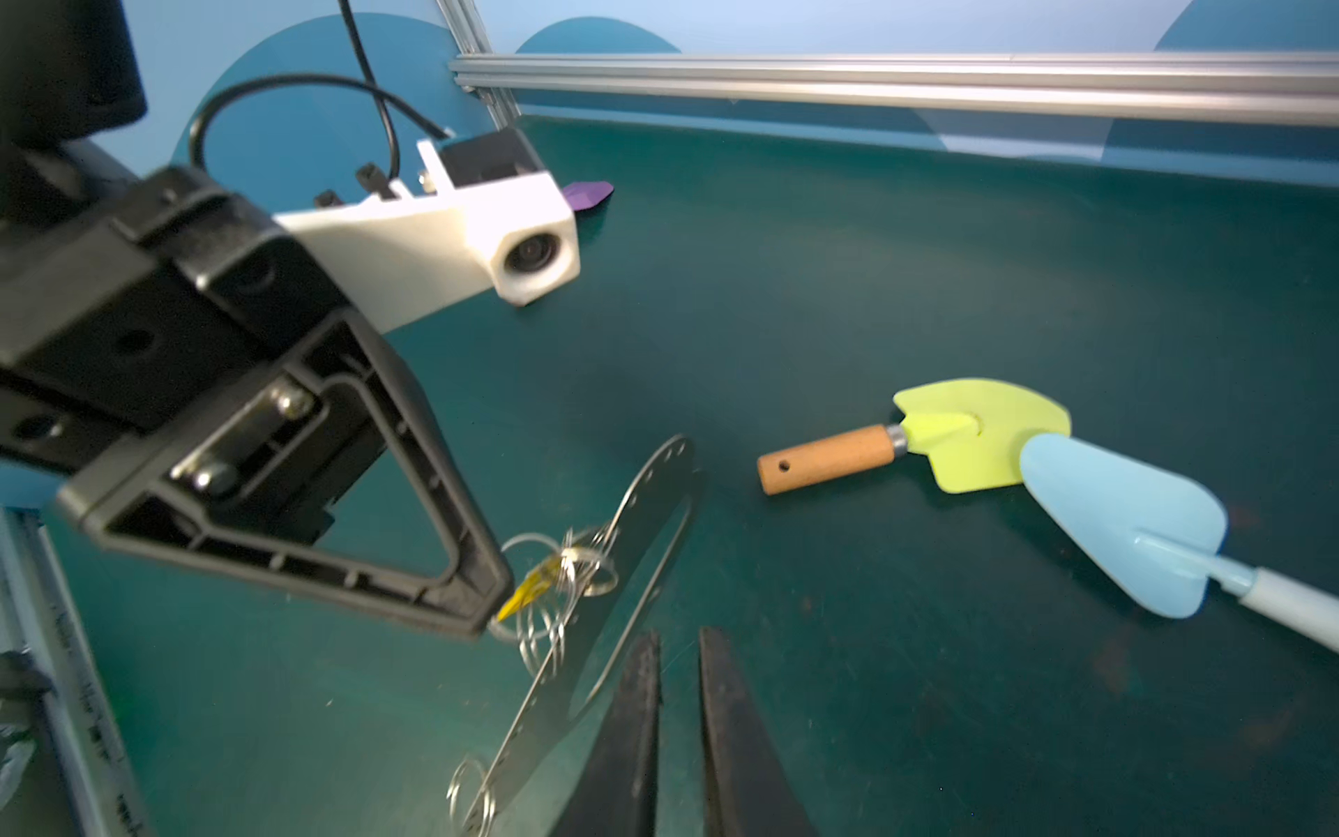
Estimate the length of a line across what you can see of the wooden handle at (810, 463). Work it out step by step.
True size ≈ 8.0 cm
Edges: (760, 477), (892, 441)
Size in pixels = √((892 - 760)² + (477 - 441)²) = 137 px
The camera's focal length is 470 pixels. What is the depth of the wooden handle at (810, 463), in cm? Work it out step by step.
Depth = focal length · true size / size in pixels = 470 · 8.0 / 137 = 27.4 cm
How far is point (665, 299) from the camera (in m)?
0.427
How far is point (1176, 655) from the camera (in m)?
0.213
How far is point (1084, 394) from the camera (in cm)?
29.3
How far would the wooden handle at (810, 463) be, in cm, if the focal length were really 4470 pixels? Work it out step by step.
Depth = focal length · true size / size in pixels = 4470 · 8.0 / 137 = 261.0 cm
